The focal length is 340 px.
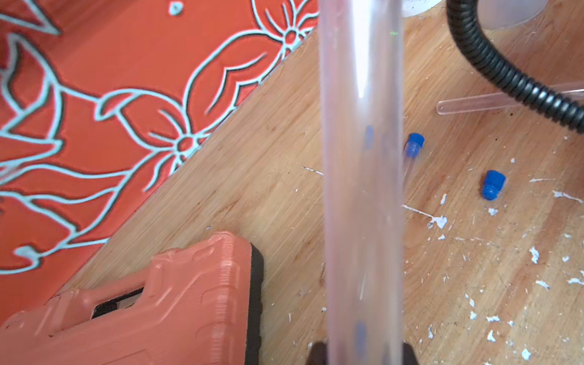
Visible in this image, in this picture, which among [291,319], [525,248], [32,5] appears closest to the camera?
[525,248]

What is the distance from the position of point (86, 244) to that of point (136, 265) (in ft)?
0.40

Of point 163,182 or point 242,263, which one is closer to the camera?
point 242,263

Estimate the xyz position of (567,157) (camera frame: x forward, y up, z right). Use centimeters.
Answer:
(23.6, 1.8, 22.3)

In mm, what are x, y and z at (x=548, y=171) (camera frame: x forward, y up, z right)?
(240, 8, 208)

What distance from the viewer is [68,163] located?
493mm

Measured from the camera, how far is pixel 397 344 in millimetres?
70

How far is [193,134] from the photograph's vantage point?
0.56 meters

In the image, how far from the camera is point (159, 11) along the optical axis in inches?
18.81

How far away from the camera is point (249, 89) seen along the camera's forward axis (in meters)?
0.58

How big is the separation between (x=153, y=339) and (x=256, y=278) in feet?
0.28

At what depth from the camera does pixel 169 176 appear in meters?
0.56

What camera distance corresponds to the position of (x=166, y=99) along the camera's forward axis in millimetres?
523

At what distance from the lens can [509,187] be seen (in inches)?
9.92

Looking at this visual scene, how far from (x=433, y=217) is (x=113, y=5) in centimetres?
42.9

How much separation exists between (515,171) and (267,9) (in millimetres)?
439

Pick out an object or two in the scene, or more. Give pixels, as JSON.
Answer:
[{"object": "bare tube", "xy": [360, 84]}]

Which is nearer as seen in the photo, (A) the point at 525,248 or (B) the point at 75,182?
(A) the point at 525,248
